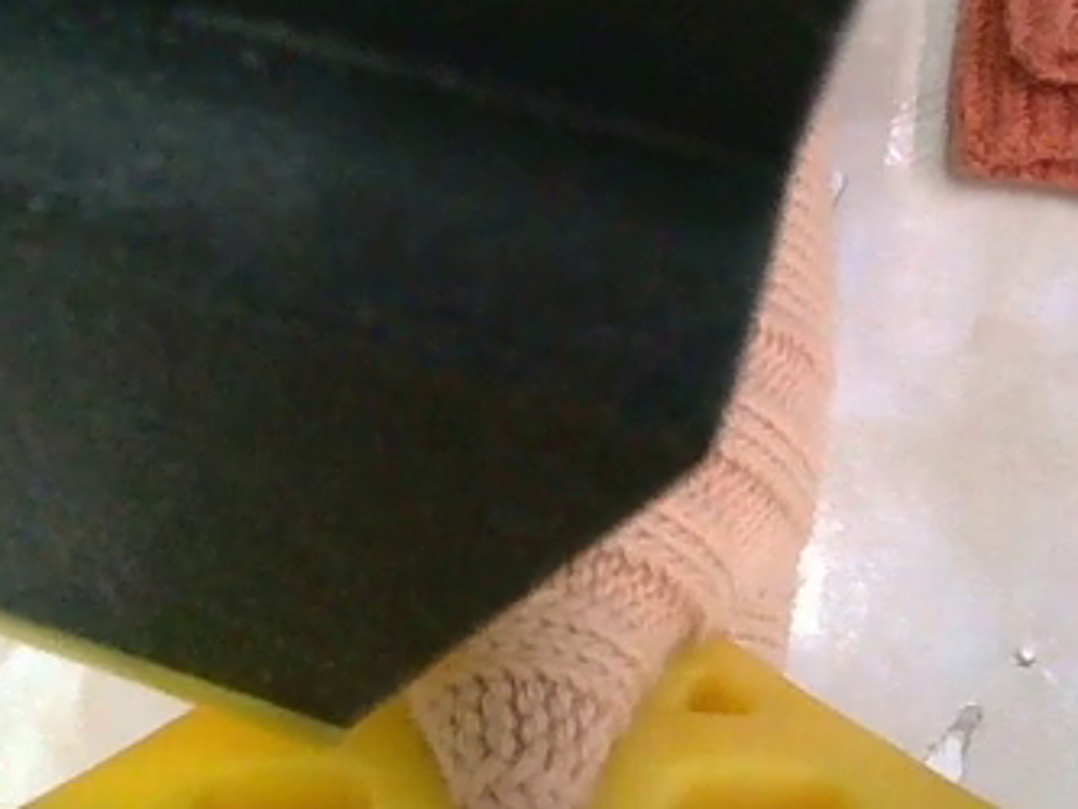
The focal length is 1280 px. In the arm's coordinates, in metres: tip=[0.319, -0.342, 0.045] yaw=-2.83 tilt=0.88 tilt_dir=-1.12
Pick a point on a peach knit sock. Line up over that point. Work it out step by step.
Peach knit sock: at (522, 710)
Spot straight below the gripper: (517, 714)
Gap right in the picture ≈ 0.003 m
Gap up in the picture ≈ -0.001 m
Picture right, in the arm's axes = (cos(yaw), sin(yaw)) = (cos(-2.83), sin(-2.83)) = (-0.952, -0.307)
Picture up, in the arm's axes = (-sin(yaw), cos(yaw)) = (0.307, -0.952)
Move = gap right × picture right + gap up × picture up = 0.003 × (-0.952, -0.307) + (-0.001) × (0.307, -0.952) = (-0.003, 0.000) m
Target = tip + move = (0.319, -0.342) + (-0.003, 0.000) = (0.316, -0.342) m
Length of the move = √((-0.003)² + 0.000²) = 0.003 m
Lined up before the move (within 0.02 m)? 0.003 < 0.02, so yes
